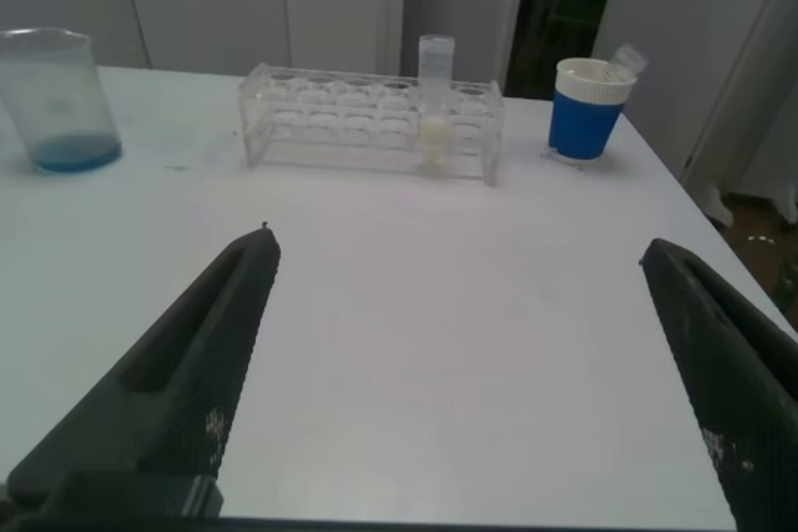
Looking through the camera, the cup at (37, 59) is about 14.5 in away.
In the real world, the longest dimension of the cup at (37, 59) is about 4.7 in.
